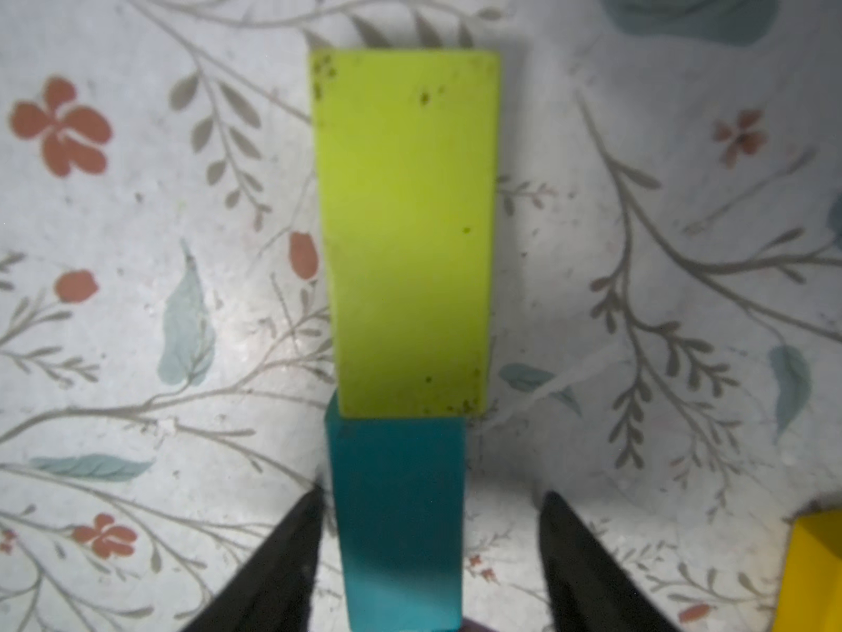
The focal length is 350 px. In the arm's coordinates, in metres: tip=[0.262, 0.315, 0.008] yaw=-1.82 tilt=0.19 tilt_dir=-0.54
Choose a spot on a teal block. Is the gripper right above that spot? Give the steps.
Teal block: at (398, 520)
Spot straight below the gripper: (436, 511)
Offset right in the image: about -0.009 m
Offset up in the image: about 0.011 m, ignoring height (the point only appears below the landing spot because of the viewpoint)
Image right, in the arm's axes = (cos(yaw), sin(yaw)) = (cos(-1.82), sin(-1.82)) = (-0.247, -0.969)
Image up, in the arm's axes = (-sin(yaw), cos(yaw)) = (0.969, -0.247)
Move = offset right * image right + offset up * image up = -0.009 * (-0.247, -0.969) + 0.011 * (0.969, -0.247) = (0.013, 0.006) m
Goal = tip + move = (0.262, 0.315) + (0.013, 0.006) = (0.275, 0.321) m
Distance to move = sqrt(0.013^2 + 0.006^2) = 0.014 m
Lined up (within 0.02 m)? 0.014 < 0.02, so yes
